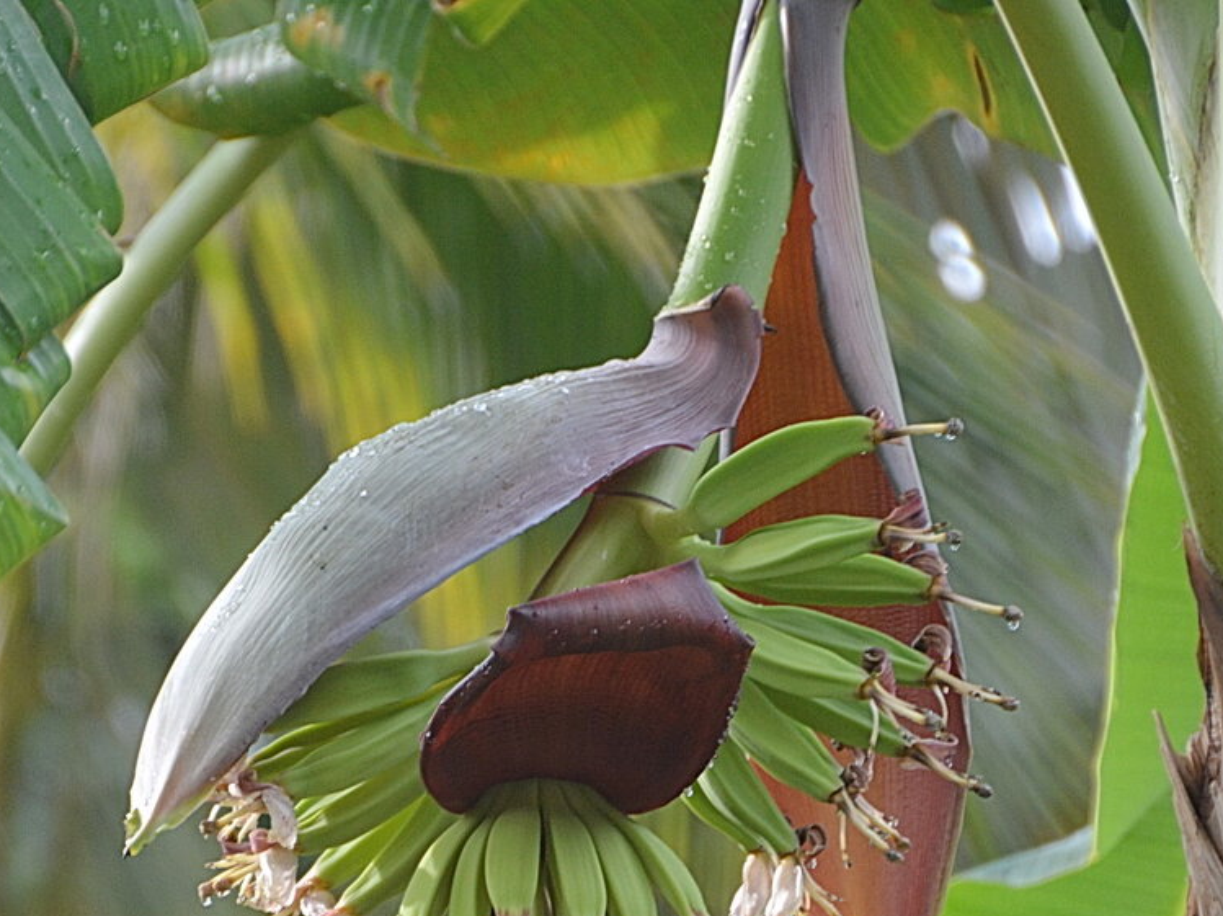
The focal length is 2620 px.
The photo places the young green banana at (378, 686) at a depth of 41.1 inches.
The photo places the banana bunch at (569, 828) at a depth of 41.8 inches.
To grasp the young green banana at (378, 686), the gripper must open about 0.9 inches.
